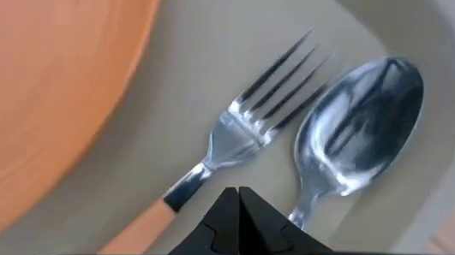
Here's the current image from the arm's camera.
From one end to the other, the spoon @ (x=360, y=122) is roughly 2.8 inches.
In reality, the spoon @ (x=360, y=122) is 1.6 inches wide.
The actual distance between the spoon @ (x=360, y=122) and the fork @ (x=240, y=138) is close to 2.0 inches.
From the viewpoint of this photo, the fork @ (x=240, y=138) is 4.8 inches away.
